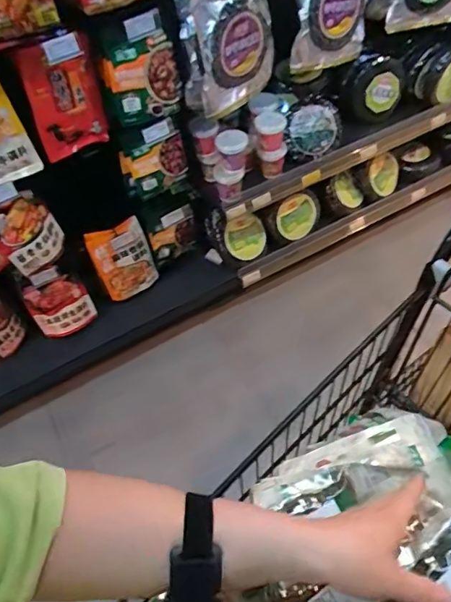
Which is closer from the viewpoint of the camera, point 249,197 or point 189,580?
point 189,580

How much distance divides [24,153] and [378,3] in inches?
52.25

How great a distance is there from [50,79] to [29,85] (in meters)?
0.05

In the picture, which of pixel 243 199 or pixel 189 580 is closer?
pixel 189 580

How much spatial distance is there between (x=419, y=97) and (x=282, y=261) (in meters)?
0.86

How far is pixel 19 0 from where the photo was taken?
968mm

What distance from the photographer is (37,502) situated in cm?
31.4

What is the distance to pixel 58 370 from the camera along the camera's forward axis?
1697mm

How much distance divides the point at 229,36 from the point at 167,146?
338 millimetres

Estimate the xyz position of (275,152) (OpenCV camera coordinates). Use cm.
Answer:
(16.9, -50.6, 165.0)

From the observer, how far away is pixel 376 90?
6.164ft

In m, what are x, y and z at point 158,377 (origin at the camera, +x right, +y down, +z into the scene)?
(-0.236, 0.269, 1.705)

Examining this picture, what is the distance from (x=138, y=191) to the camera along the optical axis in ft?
5.01

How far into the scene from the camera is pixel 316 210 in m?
1.87

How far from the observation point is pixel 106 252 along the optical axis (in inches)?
61.05

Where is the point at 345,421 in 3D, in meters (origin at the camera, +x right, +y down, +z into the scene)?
(0.193, 0.194, 0.776)

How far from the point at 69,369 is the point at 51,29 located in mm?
1071

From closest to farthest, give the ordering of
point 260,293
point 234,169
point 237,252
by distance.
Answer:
point 234,169
point 237,252
point 260,293

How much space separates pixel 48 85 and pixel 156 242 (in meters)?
0.65

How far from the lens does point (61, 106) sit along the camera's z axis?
1.22 m

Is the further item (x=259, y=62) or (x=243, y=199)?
(x=243, y=199)

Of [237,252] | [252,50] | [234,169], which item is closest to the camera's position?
[252,50]

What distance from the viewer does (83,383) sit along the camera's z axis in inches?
70.63
